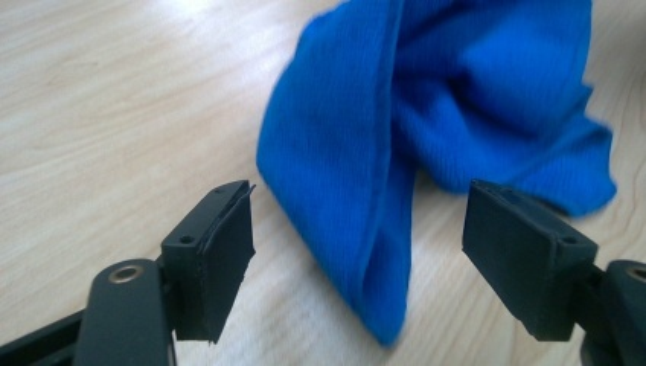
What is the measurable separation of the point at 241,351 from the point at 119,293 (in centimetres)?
7.6

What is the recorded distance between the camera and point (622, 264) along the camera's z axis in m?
0.06

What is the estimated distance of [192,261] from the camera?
6.5 centimetres

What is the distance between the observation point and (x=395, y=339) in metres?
0.12

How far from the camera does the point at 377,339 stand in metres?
0.12

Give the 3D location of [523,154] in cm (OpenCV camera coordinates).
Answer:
(9.8, -1.4, 16.2)

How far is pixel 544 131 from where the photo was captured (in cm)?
15.9

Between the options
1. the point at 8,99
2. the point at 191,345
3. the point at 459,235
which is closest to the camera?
the point at 191,345

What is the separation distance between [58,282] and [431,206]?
0.17 metres

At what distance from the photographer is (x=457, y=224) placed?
149mm

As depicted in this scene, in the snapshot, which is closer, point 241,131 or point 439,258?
point 439,258

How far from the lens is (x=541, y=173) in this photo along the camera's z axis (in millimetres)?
160

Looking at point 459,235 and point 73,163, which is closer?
point 459,235

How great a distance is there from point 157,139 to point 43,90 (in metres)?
0.10

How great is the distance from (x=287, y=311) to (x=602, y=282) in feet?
0.33

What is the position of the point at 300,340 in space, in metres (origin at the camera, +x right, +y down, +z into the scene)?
(-0.008, 0.059, 0.123)

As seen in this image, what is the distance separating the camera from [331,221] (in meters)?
0.12

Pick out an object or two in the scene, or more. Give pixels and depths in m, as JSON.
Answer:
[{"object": "blue cloth", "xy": [427, 144], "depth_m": 0.151}]
